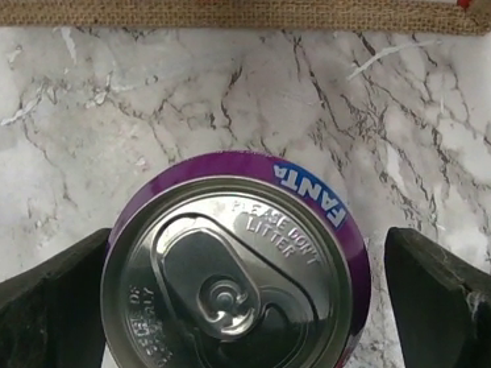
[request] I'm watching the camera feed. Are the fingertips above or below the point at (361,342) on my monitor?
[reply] Above.
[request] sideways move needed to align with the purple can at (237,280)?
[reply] 0.002 meters left.
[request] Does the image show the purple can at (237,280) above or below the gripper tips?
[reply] Below.
